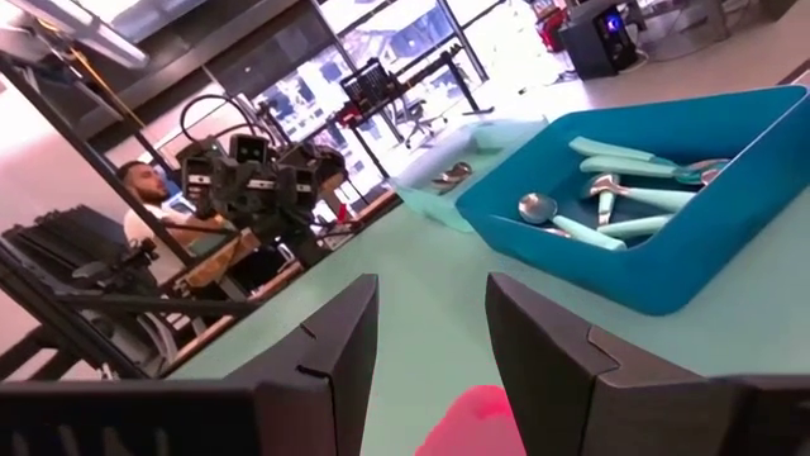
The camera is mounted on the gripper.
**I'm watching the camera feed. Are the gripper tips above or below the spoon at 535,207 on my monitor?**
The gripper tips appear below the spoon at 535,207 in the picture.

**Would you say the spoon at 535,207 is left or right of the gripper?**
Right, I think.

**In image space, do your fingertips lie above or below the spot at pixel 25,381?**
The fingertips appear above the spot at pixel 25,381 in the photo.

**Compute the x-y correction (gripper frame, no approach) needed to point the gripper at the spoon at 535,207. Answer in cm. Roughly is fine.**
Move the gripper 14 centimetres right and 8 centimetres down.

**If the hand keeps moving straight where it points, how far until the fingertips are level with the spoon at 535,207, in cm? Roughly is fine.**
It's 34 centimetres.

